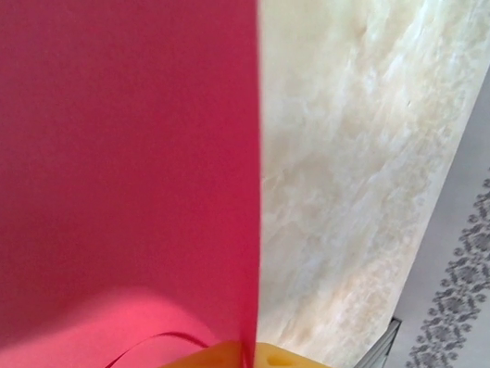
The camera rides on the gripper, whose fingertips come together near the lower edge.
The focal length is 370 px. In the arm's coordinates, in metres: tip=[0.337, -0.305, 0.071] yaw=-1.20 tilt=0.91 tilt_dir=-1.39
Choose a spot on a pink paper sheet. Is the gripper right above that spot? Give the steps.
Pink paper sheet: at (106, 171)
Spot straight below the gripper: (130, 277)
Error right in the image ≈ 0.001 m
Error up in the image ≈ 0.037 m
Image right, in the arm's axes = (cos(yaw), sin(yaw)) = (cos(-1.20), sin(-1.20)) = (0.362, -0.932)
Image up, in the arm's axes = (-sin(yaw), cos(yaw)) = (0.932, 0.362)
Move = error right × image right + error up × image up = 0.001 × (0.362, -0.932) + 0.037 × (0.932, 0.362) = (0.035, 0.012) m
Target = tip + move = (0.337, -0.305) + (0.035, 0.012) = (0.372, -0.293) m
Length of the move = √(0.035² + 0.012²) = 0.037 m
Lined up (within 0.02 m)? 0.037 ≥ 0.02, so no
